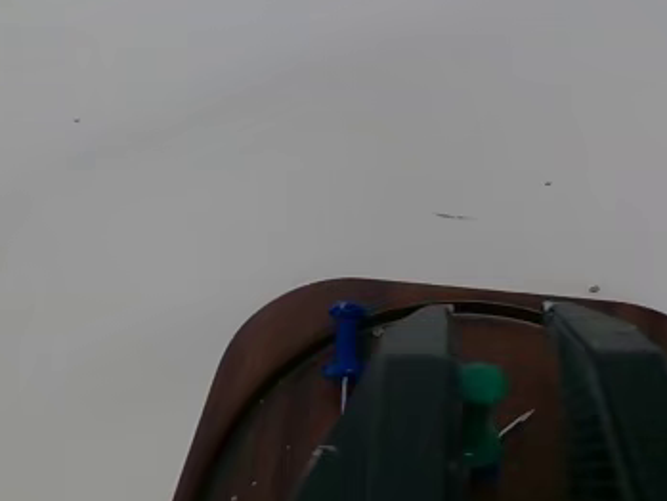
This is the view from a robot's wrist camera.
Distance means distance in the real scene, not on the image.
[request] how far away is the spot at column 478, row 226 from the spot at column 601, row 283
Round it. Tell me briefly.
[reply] 3 cm
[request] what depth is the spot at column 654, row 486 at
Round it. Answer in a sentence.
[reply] It's 6 cm away.
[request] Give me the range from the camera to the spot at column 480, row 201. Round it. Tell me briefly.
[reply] Approximately 17 cm.
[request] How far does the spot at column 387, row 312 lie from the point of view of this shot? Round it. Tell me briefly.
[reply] Close to 13 cm.
